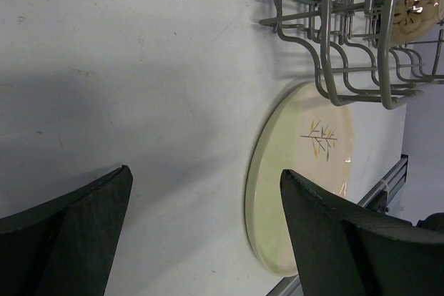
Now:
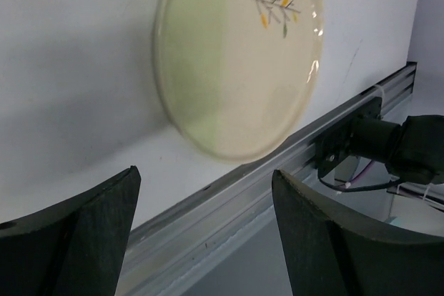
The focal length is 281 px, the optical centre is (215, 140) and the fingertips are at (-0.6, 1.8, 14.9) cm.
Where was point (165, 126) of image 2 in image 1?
[247, 254]
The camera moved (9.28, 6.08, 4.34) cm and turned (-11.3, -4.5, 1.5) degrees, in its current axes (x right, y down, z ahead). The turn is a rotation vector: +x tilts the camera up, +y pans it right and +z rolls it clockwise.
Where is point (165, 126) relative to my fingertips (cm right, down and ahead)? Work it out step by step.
Same point in image 1: (247, 254)
Lens distortion: small
Corrected for the turn = (247, 254) rotated by (11.3, 4.5, -1.5) degrees = (269, 193)
Shift in x = 269 - 165 = 104 px
Pixels from centre = 269 - 215 = 54 px
Depth = (focal length * move right - pixels from centre * move ahead) / shift = (281 * 9.28 - 54 * 4.34) / 104 = (2607.68 - 234.36) / 104 = 2373.32 / 104 = 22.8 cm
Right of the camera = (x - centre x) * depth / focal length = (165 - 215) * 22.8 / 281 = -4.1 cm
Down from the camera = (y - centre y) * depth / focal length = (126 - 140) * 22.8 / 281 = -1.1 cm
From the fingertips = (right, down, depth) - fingertips = (-4.1, -1.1, 22.8) - (-0.6, 1.8, 14.9) = (-3.5, -2.9, 7.9) cm
Between the fingers? no
